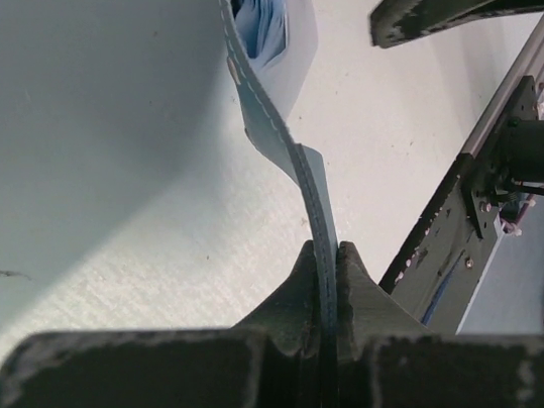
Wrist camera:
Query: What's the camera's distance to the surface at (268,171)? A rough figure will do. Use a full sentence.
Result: The picture puts the surface at (268,171) at a depth of 21 cm.
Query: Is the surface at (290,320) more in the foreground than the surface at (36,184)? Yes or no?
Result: yes
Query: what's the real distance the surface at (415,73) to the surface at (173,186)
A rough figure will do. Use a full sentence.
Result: Measured point to point, the surface at (415,73) and the surface at (173,186) are 20 cm apart.
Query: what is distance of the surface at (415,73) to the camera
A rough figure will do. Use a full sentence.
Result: The camera sees the surface at (415,73) at a depth of 30 cm.
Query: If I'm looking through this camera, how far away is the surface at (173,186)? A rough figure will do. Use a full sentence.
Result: The picture puts the surface at (173,186) at a depth of 18 cm.
